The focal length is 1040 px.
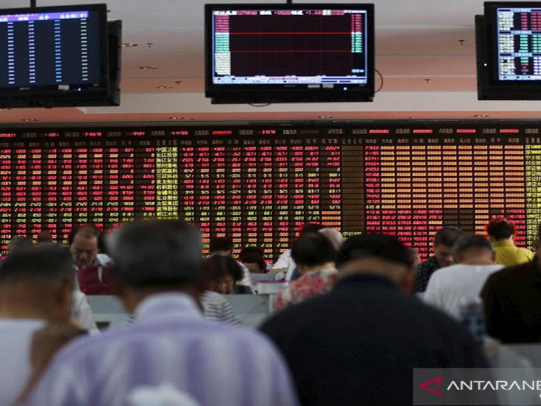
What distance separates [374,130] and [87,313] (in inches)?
405

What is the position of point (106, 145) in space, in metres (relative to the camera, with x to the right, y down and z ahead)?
(-2.29, -0.81, 14.57)

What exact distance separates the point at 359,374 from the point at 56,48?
517 centimetres

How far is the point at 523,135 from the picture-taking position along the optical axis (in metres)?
14.6

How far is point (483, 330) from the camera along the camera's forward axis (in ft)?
11.8

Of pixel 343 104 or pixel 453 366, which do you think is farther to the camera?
pixel 343 104

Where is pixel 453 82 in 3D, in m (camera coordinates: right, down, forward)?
(2.28, -1.51, 12.89)

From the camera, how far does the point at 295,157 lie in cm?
1446

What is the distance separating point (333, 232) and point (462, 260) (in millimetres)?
1528

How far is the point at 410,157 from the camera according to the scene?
14.5 meters

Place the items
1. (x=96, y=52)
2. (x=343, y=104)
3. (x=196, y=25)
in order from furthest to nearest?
(x=343, y=104) → (x=196, y=25) → (x=96, y=52)

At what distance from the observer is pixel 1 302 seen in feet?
8.25

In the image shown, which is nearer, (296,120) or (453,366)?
(453,366)

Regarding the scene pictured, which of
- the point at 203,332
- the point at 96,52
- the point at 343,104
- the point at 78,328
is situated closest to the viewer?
the point at 203,332

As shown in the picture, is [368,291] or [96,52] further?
[96,52]

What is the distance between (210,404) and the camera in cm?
192

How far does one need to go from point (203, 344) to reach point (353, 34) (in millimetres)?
5789

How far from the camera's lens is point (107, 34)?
7.43 meters

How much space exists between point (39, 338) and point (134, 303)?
38 centimetres

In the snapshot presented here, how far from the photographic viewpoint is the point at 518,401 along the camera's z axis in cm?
297

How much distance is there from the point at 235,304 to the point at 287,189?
7.68 metres

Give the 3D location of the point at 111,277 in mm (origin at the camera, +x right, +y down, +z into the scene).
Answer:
(-324, 152, 2129)

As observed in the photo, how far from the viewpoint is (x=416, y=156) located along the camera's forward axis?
571 inches
